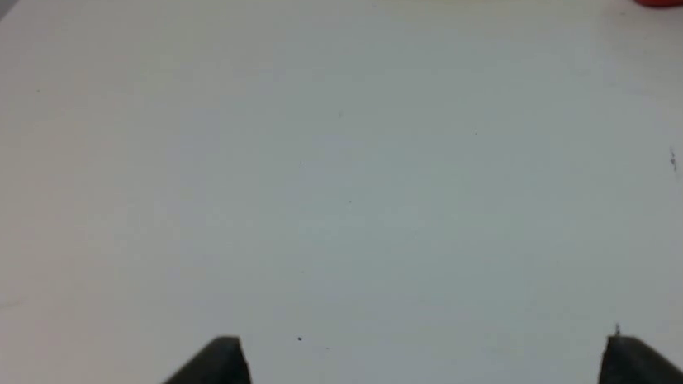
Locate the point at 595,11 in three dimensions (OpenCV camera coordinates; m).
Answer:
(0.151, -0.108, 0.435)

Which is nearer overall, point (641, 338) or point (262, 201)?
point (641, 338)

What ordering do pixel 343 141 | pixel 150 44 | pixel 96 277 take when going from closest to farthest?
pixel 96 277
pixel 343 141
pixel 150 44

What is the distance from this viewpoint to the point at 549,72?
39.3 cm

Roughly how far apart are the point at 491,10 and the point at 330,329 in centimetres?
24.6

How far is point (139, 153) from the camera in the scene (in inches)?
14.43

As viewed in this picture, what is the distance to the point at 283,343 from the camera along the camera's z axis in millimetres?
279

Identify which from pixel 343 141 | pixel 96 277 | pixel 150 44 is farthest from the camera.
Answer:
pixel 150 44

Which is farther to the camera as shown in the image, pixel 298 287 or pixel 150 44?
pixel 150 44

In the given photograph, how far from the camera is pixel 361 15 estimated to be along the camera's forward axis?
448 mm

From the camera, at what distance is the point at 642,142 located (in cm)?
34.6

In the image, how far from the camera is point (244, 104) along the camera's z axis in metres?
0.390

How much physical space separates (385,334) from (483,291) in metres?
0.043

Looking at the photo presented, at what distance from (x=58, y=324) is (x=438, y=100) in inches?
8.02

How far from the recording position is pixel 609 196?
321mm

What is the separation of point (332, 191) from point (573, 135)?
121 millimetres

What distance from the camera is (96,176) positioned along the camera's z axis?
35.7 cm

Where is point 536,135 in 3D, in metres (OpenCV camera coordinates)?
(0.094, -0.027, 0.354)

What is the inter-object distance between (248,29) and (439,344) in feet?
0.805

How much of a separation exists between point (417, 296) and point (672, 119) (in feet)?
0.552

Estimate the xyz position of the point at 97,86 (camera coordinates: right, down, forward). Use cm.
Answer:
(-12.9, -5.6, 41.0)

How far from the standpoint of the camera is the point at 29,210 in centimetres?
34.3

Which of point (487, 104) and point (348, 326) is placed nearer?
point (348, 326)
